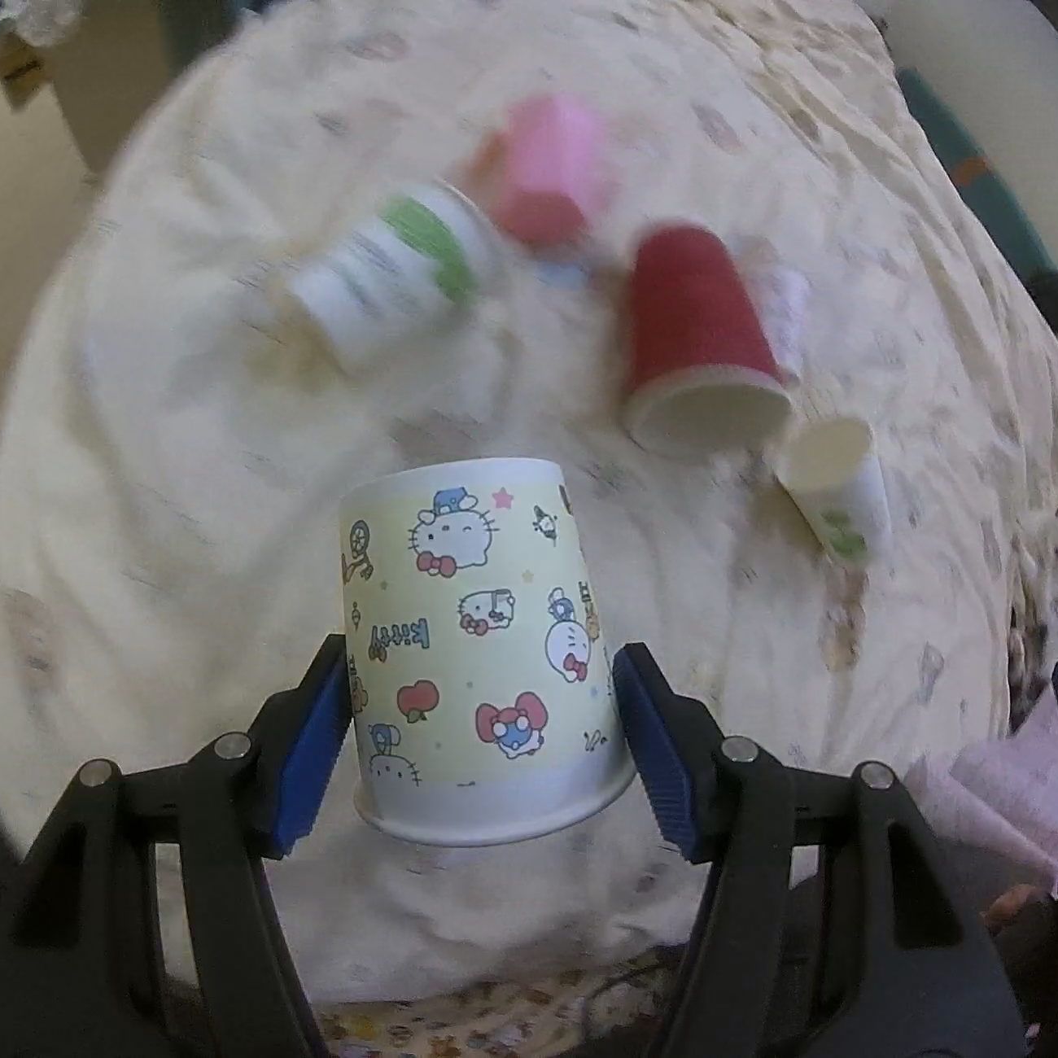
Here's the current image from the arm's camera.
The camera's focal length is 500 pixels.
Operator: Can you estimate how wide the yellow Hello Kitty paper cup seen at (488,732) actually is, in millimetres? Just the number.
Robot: 52
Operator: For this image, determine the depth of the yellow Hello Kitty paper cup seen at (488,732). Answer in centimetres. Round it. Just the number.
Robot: 8
